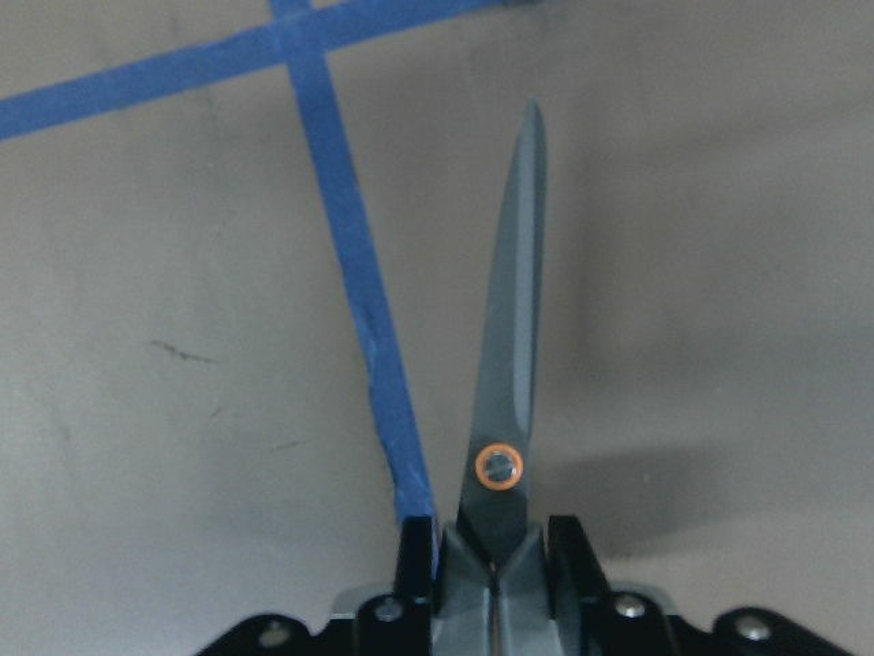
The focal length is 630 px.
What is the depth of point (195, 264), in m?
0.168
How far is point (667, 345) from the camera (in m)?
0.161
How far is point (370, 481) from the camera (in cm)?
17.3
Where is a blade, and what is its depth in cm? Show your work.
Position in the image: (493, 515)
Edge pixels: (488, 561), (530, 101)
Apparent size = √((530 − 488)² + (561 − 101)²) = 462 px
Real size ≈ 11.1 cm
Depth = focal length × real size / apparent size = 630 × 11.1 / 462 = 15.1 cm
